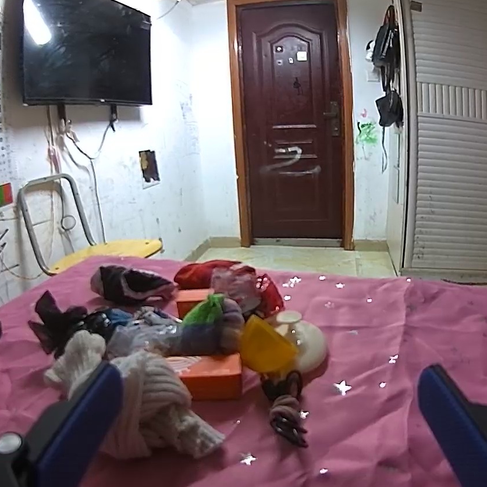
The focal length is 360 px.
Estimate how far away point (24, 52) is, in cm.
83.6
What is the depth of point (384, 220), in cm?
262.5
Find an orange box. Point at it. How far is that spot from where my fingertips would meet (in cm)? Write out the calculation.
Where the fingertips would meet: at (274, 370), depth ~ 12.9 cm
Orange box: at (213, 377), depth ~ 22.5 cm
Ahead = object depth - fingertip depth = 22.5 - 12.9 = 9.6 cm
Right of the fingertips ~ -3.8 cm
Down from the fingertips ~ 3.3 cm
Straight-line distance = sqrt(ahead**2 + right**2 + down**2) = sqrt(9.6**2 + (-3.8)**2 + 3.3**2) = 10.8 cm
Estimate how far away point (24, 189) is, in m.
1.032
